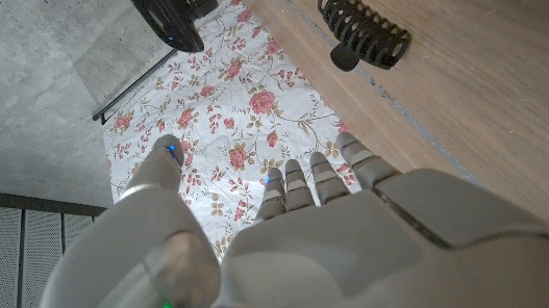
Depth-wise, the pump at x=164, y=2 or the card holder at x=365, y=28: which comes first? the pump
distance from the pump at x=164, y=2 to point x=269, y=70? about 61.8 cm
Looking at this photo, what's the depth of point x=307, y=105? about 66.7 cm
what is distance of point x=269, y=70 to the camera about 75.5 cm
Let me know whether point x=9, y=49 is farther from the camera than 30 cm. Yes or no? yes
